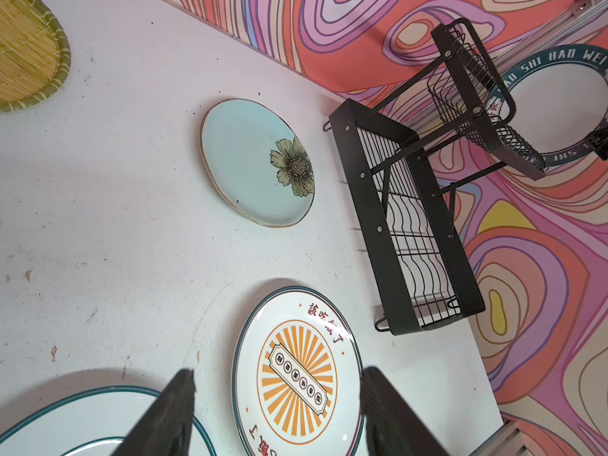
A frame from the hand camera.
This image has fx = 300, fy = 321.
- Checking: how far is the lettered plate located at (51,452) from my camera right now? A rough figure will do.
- about 21 centimetres
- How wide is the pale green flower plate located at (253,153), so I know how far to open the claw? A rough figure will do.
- about 20 centimetres
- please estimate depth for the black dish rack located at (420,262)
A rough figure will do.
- about 61 centimetres
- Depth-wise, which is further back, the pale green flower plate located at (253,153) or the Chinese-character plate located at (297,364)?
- the pale green flower plate
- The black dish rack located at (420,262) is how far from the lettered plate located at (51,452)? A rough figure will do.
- about 60 centimetres
